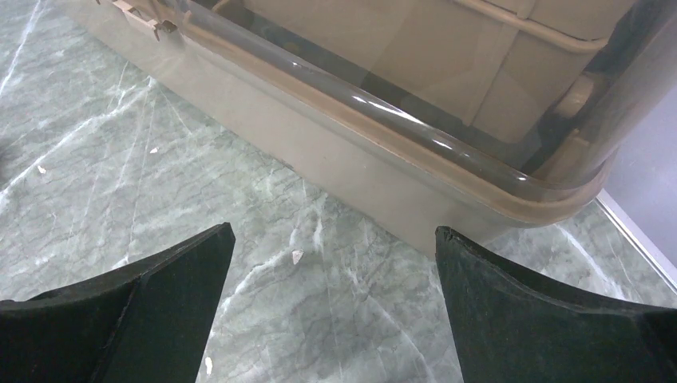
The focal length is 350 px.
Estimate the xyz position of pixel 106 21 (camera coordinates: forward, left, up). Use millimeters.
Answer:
(239, 166, 118)

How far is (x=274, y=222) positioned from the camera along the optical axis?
8.80 inches

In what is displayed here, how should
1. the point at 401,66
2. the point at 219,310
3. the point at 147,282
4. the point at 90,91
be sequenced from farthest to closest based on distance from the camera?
the point at 90,91 > the point at 219,310 > the point at 401,66 > the point at 147,282

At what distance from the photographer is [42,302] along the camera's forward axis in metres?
0.07

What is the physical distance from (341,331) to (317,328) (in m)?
0.01

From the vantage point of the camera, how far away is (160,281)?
0.09 meters

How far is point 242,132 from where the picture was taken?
0.23 metres

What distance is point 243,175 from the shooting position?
0.788ft

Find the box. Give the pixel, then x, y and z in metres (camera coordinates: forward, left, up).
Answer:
(382, 151), at (0.127, -0.014, 0.014)

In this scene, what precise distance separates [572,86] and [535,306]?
0.06m

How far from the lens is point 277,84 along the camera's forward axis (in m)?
0.14

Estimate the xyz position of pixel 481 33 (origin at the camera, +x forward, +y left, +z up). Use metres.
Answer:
(0.095, -0.038, 0.043)

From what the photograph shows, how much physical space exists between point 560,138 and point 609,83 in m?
0.02

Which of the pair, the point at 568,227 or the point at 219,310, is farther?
the point at 568,227

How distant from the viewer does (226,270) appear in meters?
0.14

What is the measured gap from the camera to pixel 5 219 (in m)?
0.22

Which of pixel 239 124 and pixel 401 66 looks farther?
pixel 239 124

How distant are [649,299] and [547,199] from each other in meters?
0.16
